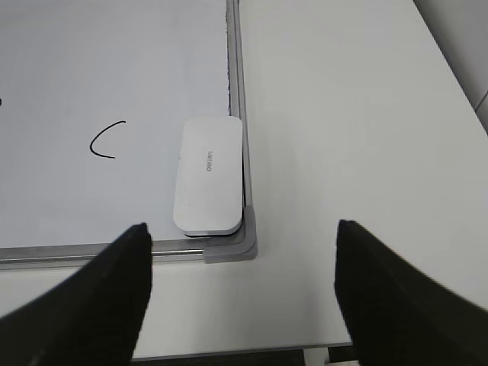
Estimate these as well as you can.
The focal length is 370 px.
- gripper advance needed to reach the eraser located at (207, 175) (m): 0.221
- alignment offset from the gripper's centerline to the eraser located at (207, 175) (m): 0.029 to the left, then 0.079 down
